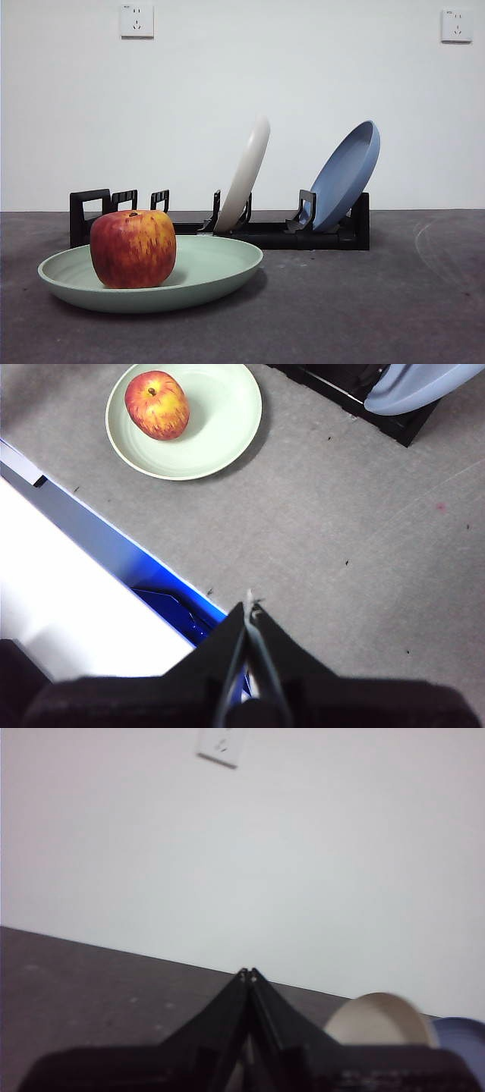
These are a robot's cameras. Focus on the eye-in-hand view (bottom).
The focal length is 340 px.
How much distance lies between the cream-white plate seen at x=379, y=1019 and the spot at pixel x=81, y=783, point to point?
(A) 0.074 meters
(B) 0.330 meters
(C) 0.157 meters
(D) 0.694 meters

D

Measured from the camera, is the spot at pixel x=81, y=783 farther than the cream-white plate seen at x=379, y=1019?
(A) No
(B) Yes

B

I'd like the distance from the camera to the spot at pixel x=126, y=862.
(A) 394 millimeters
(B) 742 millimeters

B

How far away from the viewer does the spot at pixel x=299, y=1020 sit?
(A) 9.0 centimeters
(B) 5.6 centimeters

A

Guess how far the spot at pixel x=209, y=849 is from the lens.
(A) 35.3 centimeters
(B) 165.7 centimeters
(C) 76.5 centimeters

C

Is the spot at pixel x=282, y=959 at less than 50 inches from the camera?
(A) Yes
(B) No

A

